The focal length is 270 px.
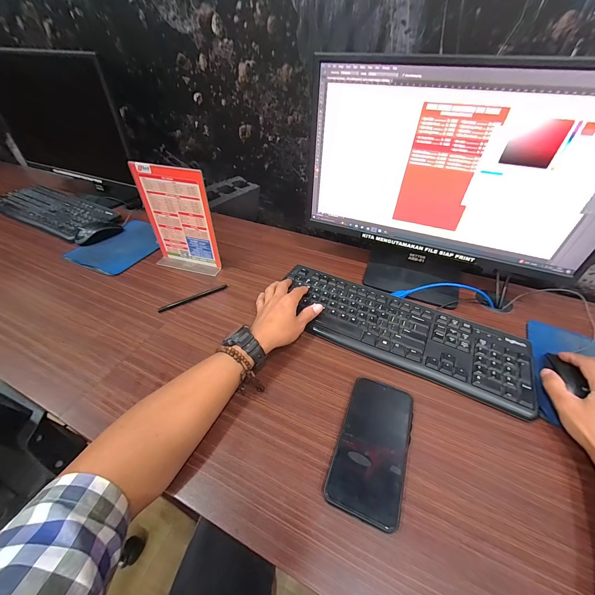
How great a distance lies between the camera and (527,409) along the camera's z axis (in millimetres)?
355

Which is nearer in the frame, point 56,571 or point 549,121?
point 56,571

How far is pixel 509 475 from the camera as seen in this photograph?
1.027ft

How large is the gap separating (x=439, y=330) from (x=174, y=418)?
1.364 feet

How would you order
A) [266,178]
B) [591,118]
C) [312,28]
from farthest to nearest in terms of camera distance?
[266,178] → [312,28] → [591,118]

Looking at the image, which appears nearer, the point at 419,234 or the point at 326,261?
the point at 419,234

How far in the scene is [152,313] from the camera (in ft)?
1.651

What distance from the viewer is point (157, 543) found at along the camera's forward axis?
82.8 centimetres

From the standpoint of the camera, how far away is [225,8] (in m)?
0.526

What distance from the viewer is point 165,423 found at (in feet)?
0.942

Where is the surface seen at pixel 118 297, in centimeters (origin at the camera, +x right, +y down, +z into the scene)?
(-36.0, 0.0, 53.5)

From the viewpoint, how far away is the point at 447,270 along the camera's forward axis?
0.594m

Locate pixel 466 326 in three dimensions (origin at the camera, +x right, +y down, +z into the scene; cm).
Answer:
(29.0, 5.0, 45.6)

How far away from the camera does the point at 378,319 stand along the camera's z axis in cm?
46.8

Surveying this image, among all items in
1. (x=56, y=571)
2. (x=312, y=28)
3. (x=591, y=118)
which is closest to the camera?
(x=56, y=571)

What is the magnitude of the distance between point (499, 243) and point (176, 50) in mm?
804

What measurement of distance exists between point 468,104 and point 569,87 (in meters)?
0.109

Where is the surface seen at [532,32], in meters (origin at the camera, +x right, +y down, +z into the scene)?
(0.342, -0.386, 0.386)

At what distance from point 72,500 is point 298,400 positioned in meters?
0.248

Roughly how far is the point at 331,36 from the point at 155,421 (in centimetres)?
67.3

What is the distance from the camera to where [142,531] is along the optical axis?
84.9 cm

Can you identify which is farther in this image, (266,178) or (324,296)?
(266,178)

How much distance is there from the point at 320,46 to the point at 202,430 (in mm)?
674
